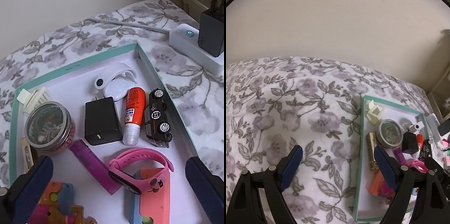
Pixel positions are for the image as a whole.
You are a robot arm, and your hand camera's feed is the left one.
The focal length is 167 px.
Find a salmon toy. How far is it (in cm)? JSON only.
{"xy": [152, 202], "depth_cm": 14.4}
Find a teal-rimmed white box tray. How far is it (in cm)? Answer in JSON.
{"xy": [71, 71], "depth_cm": 27.1}
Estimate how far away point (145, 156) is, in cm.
18.0
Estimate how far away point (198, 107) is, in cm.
21.1
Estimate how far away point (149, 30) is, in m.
0.32
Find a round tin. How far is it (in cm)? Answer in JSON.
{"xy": [48, 125], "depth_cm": 20.8}
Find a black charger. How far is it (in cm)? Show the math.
Position in the image: (102, 121)
Endpoints: (96, 100), (104, 143)
Size in the image = √((104 − 96)² + (143 − 100)²) = 44 px
Real size ≈ 5.6 cm
Depth = focal length × real size / size in the image = 167 × 5.6 / 44 = 21.3 cm
